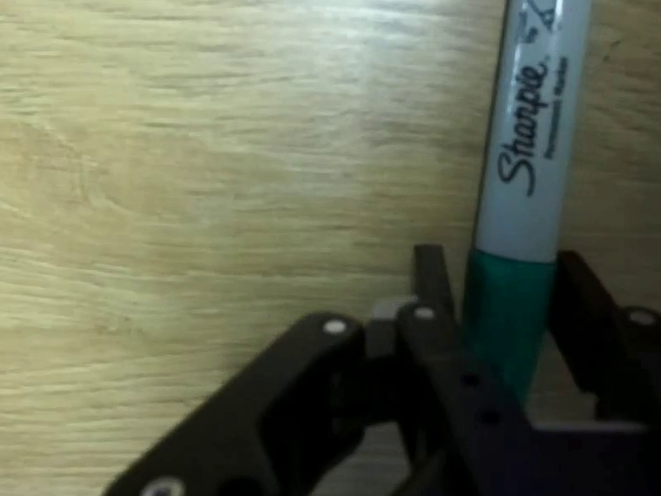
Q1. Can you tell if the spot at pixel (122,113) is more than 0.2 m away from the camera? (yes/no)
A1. No

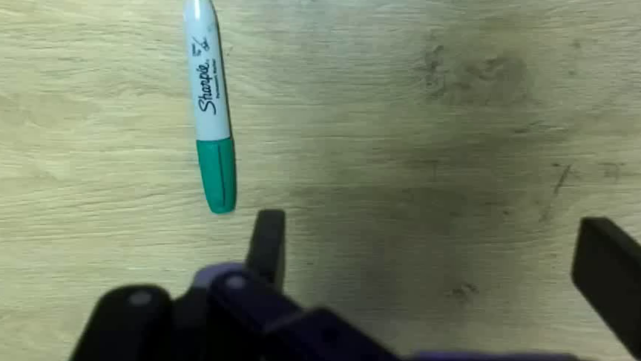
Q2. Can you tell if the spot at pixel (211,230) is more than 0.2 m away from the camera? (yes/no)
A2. Yes

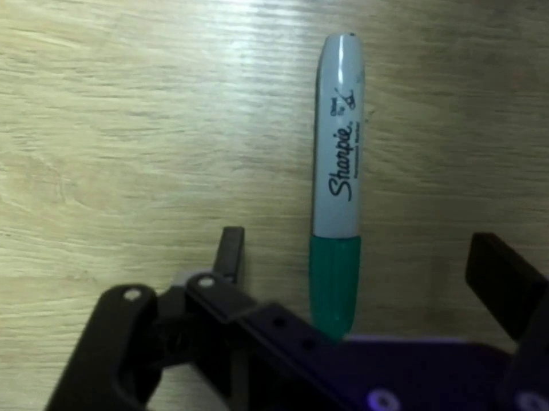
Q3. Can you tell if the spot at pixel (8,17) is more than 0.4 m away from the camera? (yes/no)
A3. No

